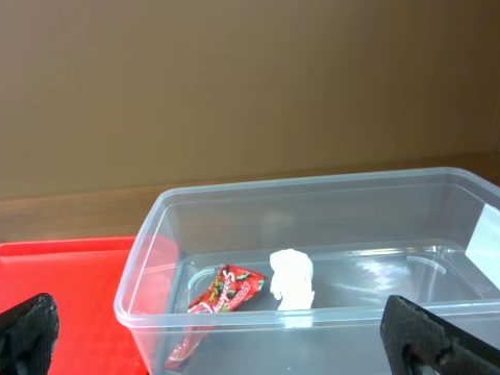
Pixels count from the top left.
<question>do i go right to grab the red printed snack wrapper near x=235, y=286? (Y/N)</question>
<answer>Y</answer>
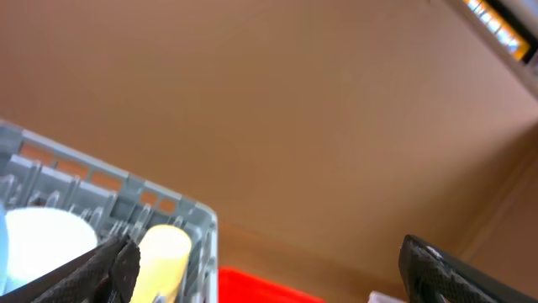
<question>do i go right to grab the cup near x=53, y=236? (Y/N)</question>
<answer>N</answer>
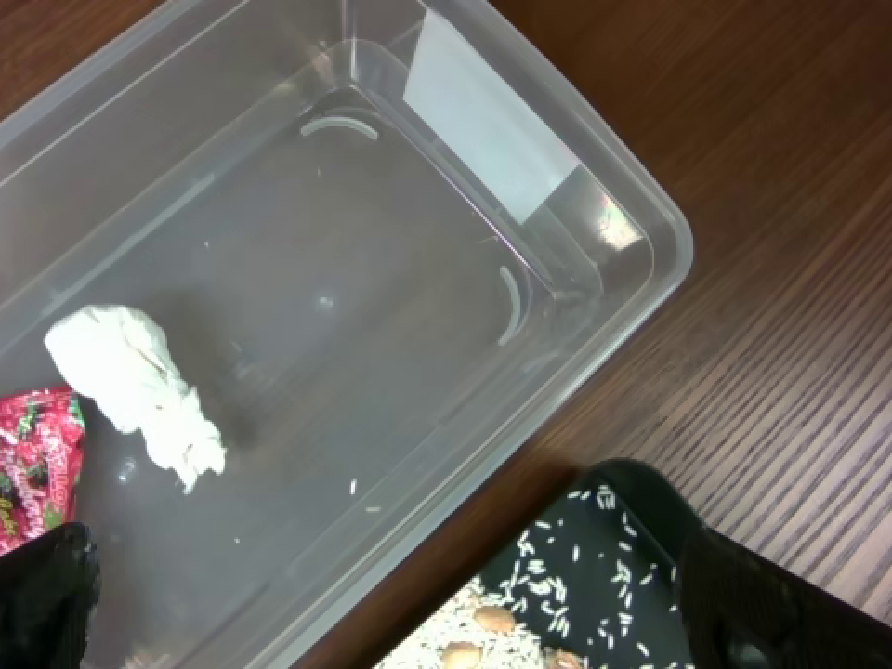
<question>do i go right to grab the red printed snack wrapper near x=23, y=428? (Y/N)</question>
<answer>N</answer>
